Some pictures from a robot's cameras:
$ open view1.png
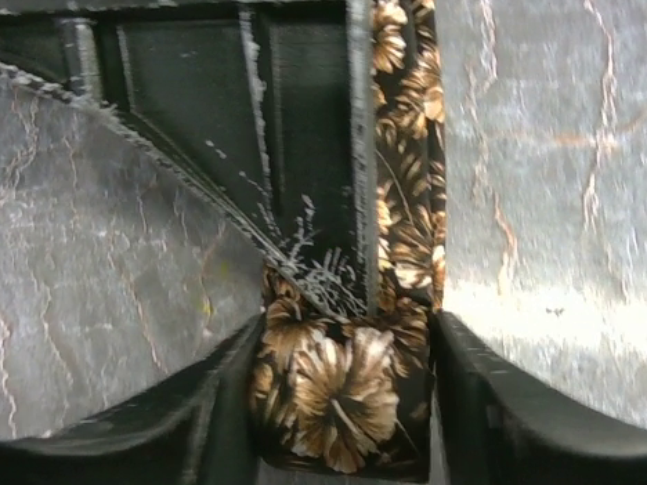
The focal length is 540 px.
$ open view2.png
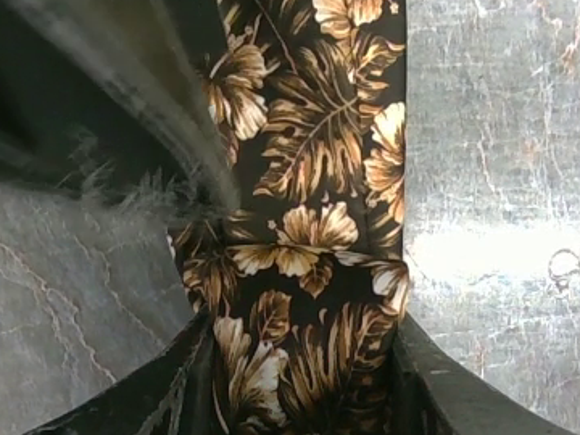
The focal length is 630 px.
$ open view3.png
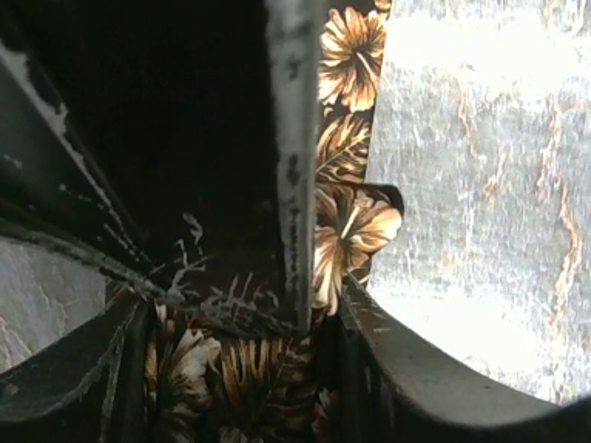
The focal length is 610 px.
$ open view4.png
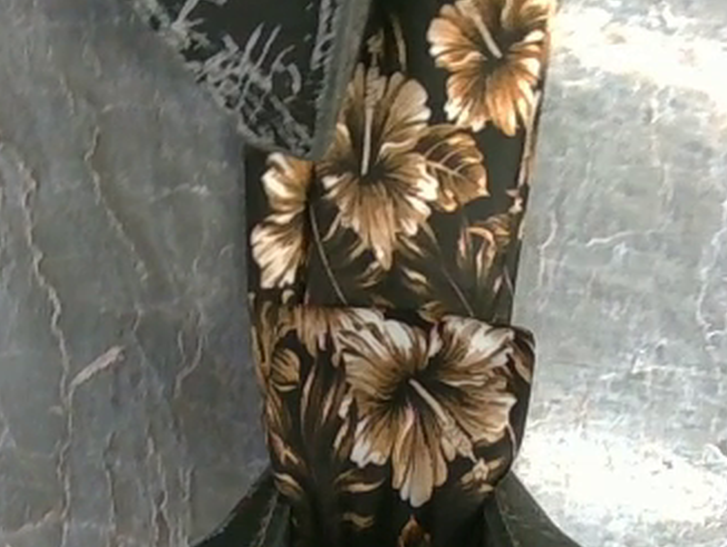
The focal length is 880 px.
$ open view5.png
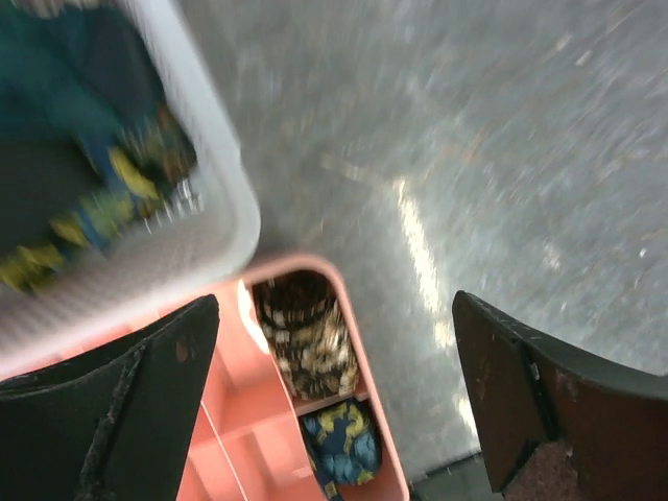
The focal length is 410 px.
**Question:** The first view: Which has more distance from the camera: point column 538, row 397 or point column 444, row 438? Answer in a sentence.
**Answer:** I'd go with point column 444, row 438.

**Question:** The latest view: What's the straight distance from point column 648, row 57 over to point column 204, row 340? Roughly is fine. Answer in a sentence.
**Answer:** I'd say 46 cm.

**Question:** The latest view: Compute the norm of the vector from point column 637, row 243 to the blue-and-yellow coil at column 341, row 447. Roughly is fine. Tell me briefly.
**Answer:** Straight line: 35 cm.

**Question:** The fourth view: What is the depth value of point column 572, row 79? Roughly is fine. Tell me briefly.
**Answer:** 15 cm.

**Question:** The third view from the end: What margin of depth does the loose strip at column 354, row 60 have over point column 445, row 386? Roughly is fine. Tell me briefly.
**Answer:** Approximately 6 cm.

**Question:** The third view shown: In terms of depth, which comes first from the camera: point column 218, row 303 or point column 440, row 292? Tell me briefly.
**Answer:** Point column 218, row 303, by the look of it.

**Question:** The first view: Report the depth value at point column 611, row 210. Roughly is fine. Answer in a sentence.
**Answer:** That's 16 cm.

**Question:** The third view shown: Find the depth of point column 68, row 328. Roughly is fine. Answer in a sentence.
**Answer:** Its depth is about 16 cm.

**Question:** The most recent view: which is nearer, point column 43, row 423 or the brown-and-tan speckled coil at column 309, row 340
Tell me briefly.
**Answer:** Should be point column 43, row 423.

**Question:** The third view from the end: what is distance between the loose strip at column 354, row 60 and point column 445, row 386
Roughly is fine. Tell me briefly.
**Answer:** About 8 cm, straight-line.

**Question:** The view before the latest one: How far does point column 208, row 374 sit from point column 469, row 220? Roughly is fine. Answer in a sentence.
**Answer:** My estimate is 5 cm.

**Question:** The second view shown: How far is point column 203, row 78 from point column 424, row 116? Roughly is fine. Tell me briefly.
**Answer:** Approximately 5 cm.

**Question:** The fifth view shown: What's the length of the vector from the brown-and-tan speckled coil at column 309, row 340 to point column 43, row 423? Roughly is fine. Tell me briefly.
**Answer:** Roughly 22 cm.

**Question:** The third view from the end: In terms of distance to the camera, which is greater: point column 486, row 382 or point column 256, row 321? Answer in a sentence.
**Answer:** Point column 256, row 321 is farther.

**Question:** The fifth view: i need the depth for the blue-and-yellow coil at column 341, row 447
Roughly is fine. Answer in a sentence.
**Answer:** Its depth is about 31 cm.

